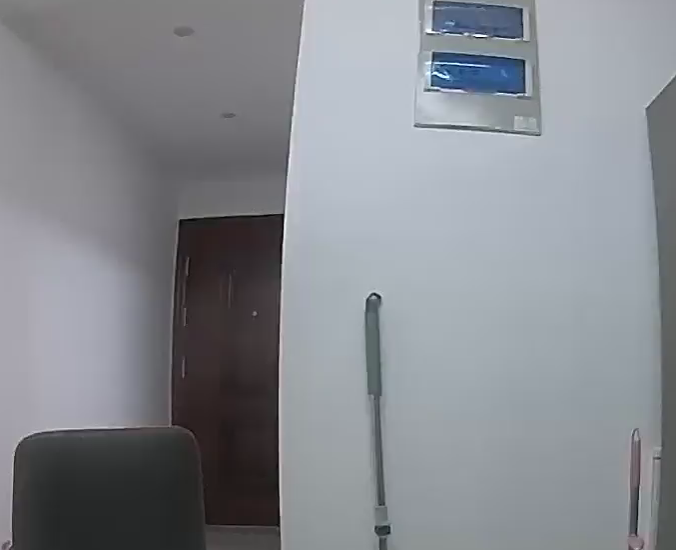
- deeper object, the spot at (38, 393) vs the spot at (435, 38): spot at (38, 393)
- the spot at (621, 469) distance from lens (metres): 1.34
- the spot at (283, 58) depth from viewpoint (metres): 2.74
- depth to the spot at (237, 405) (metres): 4.08
